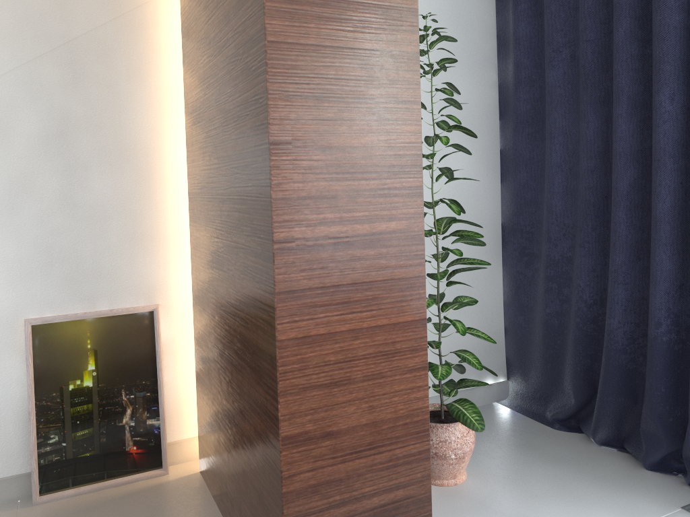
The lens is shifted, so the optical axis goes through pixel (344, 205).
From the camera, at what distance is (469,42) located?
3.04m

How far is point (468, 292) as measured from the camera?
3063 mm

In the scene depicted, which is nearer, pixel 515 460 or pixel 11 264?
pixel 11 264

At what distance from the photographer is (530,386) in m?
3.02

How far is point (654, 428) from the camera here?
92.2 inches

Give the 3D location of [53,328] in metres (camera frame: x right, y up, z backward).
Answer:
(-1.14, -0.48, -2.33)

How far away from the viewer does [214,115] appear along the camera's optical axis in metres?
1.98

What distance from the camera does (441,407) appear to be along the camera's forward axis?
93.1 inches

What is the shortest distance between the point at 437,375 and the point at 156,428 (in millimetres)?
1196

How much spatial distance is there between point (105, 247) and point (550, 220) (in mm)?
1980

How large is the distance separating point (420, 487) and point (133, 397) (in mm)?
1303

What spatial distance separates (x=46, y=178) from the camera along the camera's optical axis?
2.31 m

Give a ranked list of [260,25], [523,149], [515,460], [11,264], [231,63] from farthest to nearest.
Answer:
[523,149] > [515,460] > [11,264] > [231,63] > [260,25]

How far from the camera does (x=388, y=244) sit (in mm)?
1646

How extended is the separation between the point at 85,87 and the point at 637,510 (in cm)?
259

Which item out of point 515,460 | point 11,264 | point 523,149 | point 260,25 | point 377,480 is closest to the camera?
point 260,25

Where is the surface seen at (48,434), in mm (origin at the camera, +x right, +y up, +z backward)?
(-1141, -883, -2293)

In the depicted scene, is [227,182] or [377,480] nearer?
[377,480]

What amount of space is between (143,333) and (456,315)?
59.6 inches

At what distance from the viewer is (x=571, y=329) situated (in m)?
2.72

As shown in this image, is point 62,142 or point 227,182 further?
point 62,142

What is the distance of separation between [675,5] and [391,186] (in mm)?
1402

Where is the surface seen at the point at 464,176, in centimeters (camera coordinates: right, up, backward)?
(61, 15, -304)
